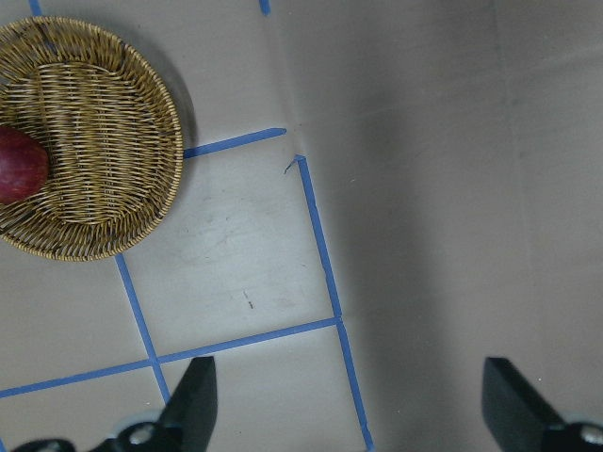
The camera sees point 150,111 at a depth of 18.5 inches.
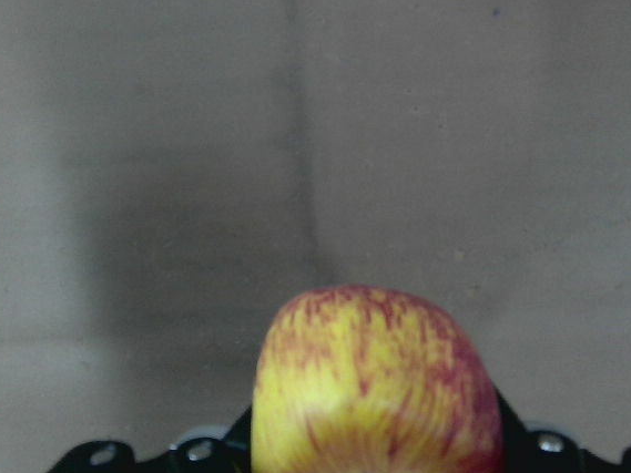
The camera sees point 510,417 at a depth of 4.7 inches.
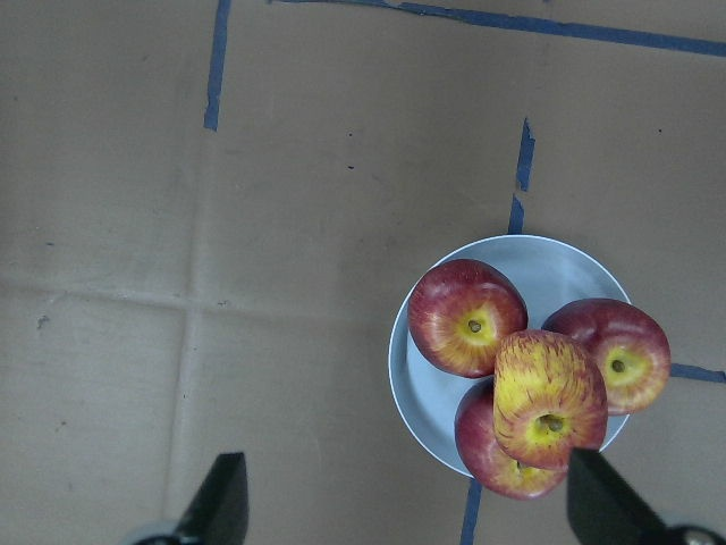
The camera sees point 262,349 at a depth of 15.9 inches.
